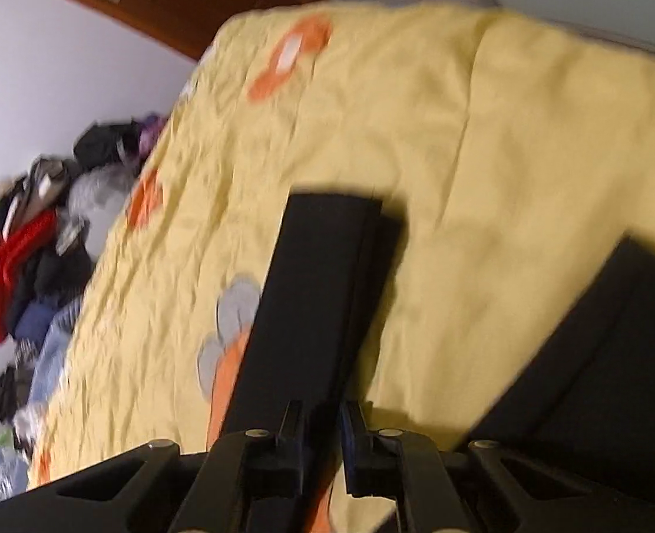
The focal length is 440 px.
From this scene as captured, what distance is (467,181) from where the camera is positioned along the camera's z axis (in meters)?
0.13

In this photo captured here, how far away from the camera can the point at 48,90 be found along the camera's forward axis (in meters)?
1.84

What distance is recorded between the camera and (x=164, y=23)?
1.88m

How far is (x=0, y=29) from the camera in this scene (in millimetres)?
1563

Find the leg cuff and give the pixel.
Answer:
[329, 244]

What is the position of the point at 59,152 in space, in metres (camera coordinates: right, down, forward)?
(-1.437, -0.651, 2.003)

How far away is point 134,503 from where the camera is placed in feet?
0.19

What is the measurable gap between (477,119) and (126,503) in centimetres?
14.4

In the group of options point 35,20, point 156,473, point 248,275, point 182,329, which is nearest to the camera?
point 156,473

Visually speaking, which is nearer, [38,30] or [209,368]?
[209,368]

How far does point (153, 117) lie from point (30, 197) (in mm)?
711

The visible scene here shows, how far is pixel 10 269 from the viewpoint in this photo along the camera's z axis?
1539 millimetres

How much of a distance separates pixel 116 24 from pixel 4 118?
0.77m

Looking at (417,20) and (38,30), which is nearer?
(417,20)

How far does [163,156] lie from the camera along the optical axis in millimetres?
474

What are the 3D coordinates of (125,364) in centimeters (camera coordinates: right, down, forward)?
(-18.0, 8.3, 35.4)

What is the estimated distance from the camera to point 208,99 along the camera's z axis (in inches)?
15.24

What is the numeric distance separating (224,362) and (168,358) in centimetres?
8.4
